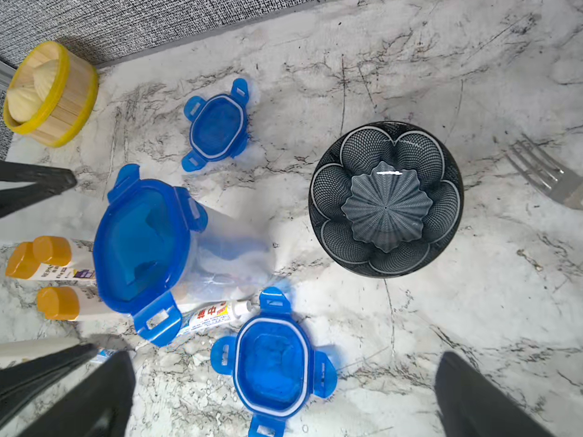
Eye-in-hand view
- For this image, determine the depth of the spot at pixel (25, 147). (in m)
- around 0.604 m
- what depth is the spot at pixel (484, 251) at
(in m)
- around 0.258 m
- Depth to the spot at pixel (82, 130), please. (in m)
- around 0.535 m
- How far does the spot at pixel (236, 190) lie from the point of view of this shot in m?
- around 0.375 m
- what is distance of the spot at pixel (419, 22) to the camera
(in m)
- around 0.319 m
